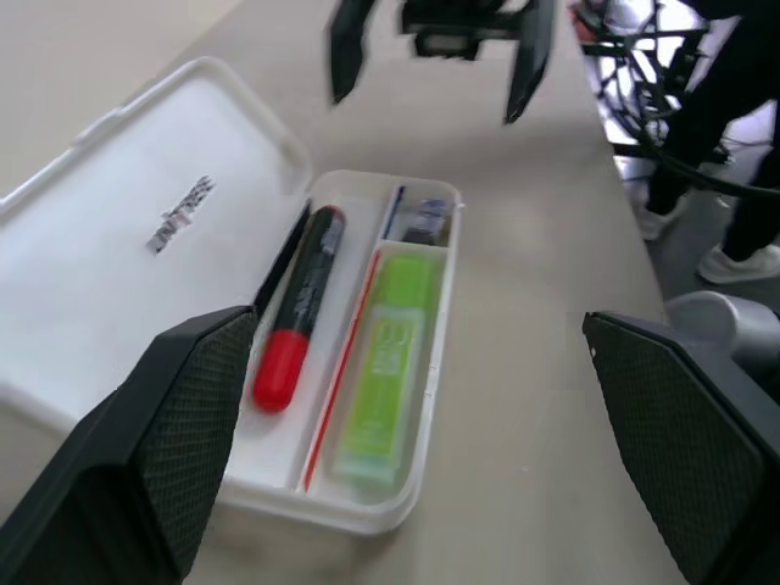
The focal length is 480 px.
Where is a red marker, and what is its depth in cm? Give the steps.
Location: (283, 358)
Endpoints: (282, 303), (317, 314)
Apparent span = sqrt((317 - 282)^2 + (314 - 303)^2) = 37 px
True span: about 1.6 cm
Depth = focal length * true span / apparent span = 480 * 1.6 / 37 = 20.8 cm
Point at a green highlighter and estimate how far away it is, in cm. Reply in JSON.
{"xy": [369, 451], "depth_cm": 17.5}
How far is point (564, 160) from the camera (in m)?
0.331
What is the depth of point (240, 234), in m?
0.231
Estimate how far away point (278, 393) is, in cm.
18.7
